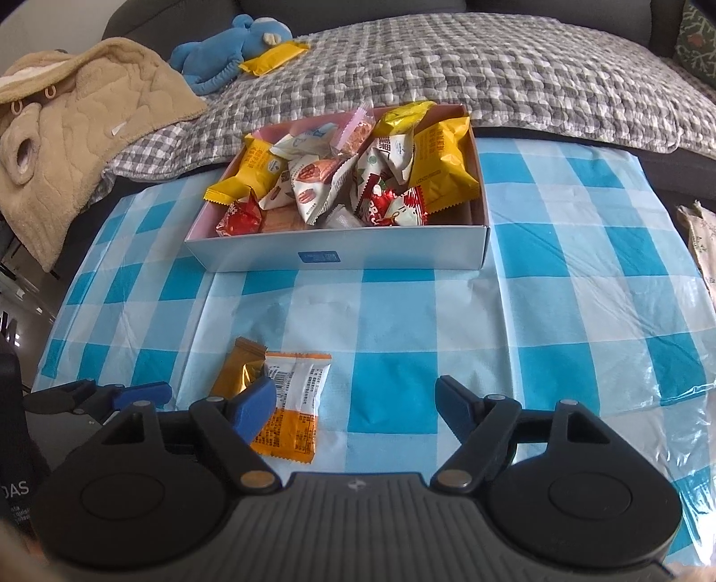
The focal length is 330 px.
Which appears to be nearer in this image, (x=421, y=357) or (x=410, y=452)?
(x=410, y=452)

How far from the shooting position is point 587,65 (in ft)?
0.942

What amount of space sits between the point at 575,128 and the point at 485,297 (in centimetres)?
28.3

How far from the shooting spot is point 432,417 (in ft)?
0.633

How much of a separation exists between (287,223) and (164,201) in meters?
0.272

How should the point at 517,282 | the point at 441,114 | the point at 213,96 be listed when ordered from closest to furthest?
the point at 517,282 → the point at 441,114 → the point at 213,96

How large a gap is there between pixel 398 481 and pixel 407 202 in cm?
21.6

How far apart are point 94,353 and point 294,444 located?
284 millimetres

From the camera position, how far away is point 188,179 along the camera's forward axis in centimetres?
43.0

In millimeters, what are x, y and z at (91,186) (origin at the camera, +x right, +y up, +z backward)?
(-493, 222, -445)

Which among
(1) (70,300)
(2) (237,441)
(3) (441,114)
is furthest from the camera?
(1) (70,300)

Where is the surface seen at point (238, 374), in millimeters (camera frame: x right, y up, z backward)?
(-86, -51, -231)

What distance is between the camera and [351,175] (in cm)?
28.7

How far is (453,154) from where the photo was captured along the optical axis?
9.66 inches

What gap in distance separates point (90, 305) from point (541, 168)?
0.571m

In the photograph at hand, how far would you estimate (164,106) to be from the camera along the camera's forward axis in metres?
0.471

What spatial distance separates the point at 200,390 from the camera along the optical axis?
0.244 m

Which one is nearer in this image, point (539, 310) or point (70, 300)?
point (539, 310)

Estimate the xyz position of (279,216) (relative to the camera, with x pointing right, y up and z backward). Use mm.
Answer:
(-68, 79, -287)

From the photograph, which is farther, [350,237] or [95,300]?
[95,300]

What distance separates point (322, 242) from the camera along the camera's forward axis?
0.243 meters

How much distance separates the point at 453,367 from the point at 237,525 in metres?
0.184

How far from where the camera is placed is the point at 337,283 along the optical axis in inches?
10.30
